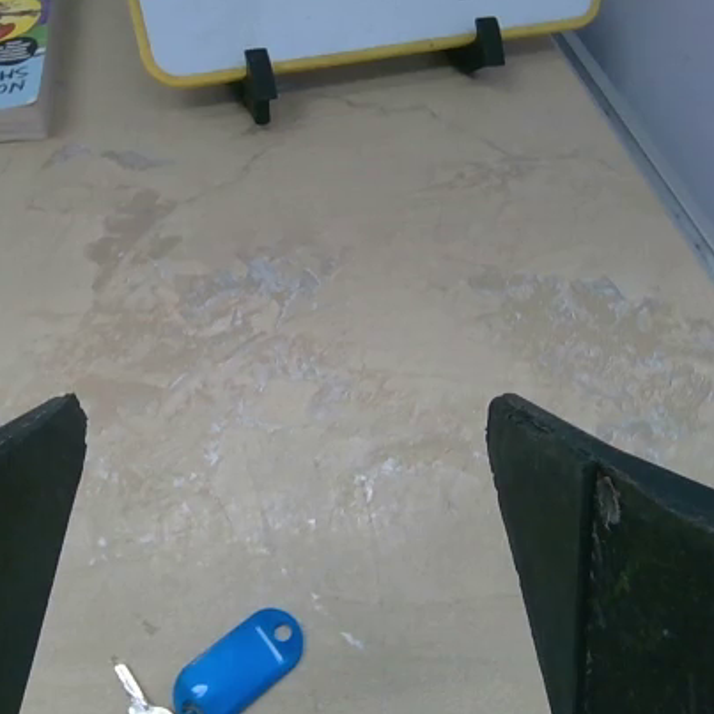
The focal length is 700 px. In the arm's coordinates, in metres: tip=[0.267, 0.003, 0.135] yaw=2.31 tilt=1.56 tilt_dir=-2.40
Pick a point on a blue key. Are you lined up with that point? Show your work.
Blue key: pixel (257, 654)
Going straight down, the gripper lands at: (276, 601)
Error right in the image ≈ -0.006 m
Error up in the image ≈ -0.019 m
Image right, in the arm's axes = (cos(yaw), sin(yaw)) = (cos(2.31), sin(2.31)) = (-0.674, 0.739)
Image up, in the arm's axes = (-sin(yaw), cos(yaw)) = (-0.739, -0.674)
Move = error right × image right + error up × image up = -0.006 × (-0.674, 0.739) + (-0.019) × (-0.739, -0.674) = (0.018, 0.008) m
Target = tip + move = (0.267, 0.003) + (0.018, 0.008) = (0.285, 0.011) m
Length of the move = √(0.018² + 0.008²) = 0.01970 m
Lined up (within 0.02 m)? 0.01970 < 0.02, so yes
